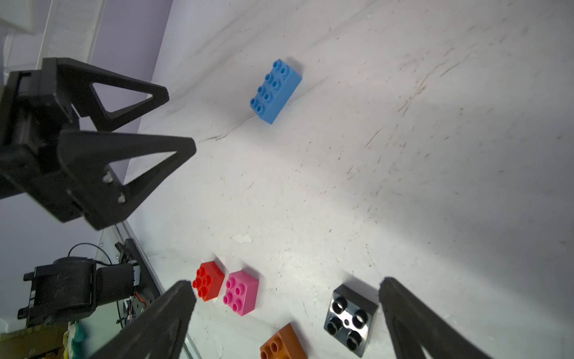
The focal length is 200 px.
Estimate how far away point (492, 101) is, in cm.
13.8
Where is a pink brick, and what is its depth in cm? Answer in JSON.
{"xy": [242, 286], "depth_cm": 22.2}
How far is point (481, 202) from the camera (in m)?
0.134
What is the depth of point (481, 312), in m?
0.128
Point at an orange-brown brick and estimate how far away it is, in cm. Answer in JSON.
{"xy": [282, 347], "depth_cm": 18.5}
